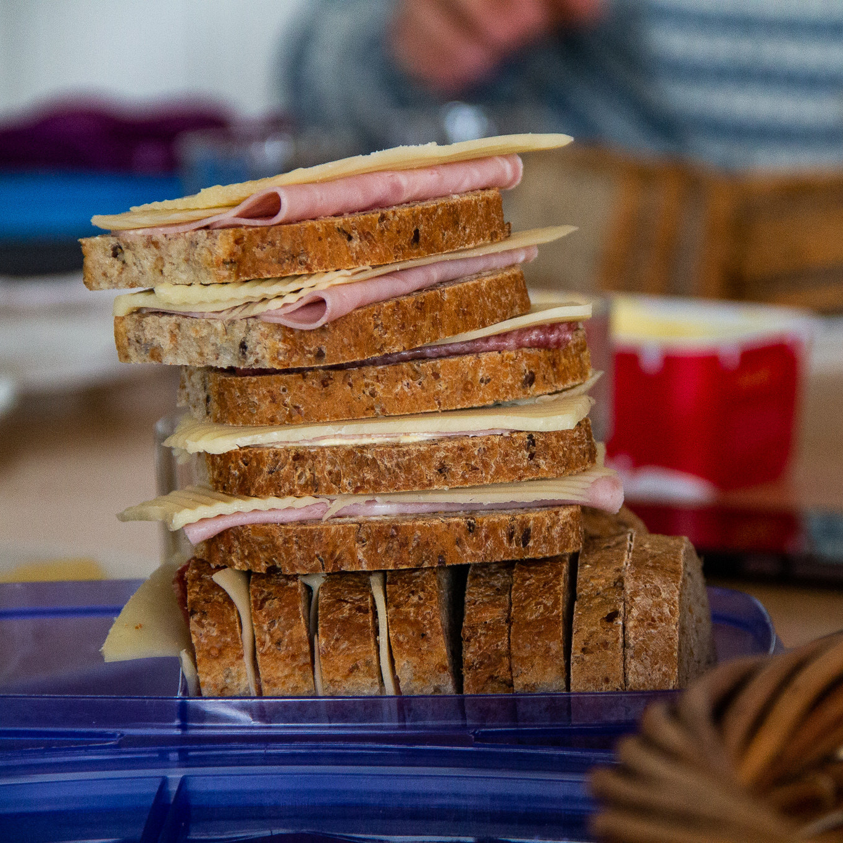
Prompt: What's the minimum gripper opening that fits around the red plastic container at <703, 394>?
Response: Approx. 3.5 in

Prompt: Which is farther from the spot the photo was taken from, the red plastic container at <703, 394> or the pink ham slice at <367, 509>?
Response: The red plastic container

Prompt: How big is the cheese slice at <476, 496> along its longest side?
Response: Approx. 4.9 in

